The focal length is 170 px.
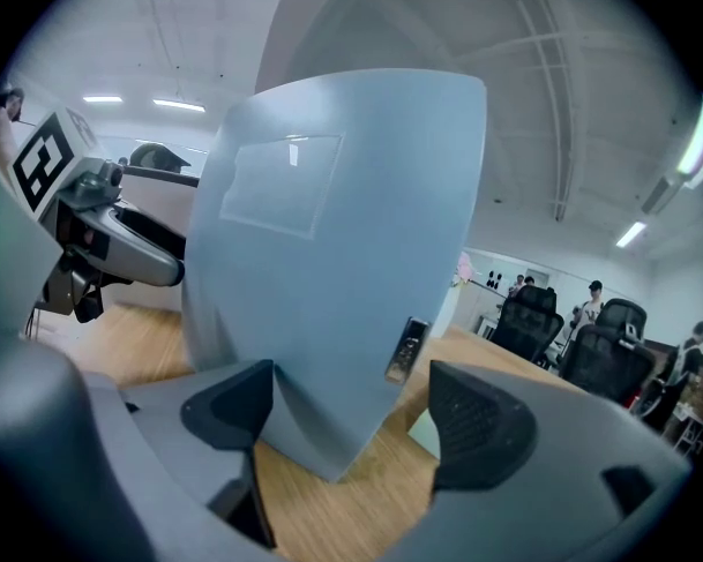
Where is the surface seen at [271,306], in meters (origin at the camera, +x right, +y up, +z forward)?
(-0.044, -0.014, 0.091)

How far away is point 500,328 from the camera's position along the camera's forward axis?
1.167 metres

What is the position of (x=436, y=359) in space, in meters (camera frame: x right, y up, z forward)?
(0.226, -0.208, 0.415)

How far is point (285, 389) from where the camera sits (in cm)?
8.8

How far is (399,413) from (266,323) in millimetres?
245

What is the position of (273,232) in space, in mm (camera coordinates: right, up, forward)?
(-47, 29, 97)

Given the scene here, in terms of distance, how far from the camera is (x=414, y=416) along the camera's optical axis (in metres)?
0.218

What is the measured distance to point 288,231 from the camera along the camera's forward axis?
9.3 centimetres

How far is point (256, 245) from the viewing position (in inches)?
3.99

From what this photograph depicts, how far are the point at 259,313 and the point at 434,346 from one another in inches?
20.87

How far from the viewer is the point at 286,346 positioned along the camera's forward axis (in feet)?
0.289

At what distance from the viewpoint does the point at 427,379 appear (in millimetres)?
320

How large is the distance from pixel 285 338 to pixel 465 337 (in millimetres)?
803

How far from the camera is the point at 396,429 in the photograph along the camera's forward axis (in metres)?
0.188

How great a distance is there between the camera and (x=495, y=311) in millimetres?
1632

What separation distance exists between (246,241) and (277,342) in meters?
0.068
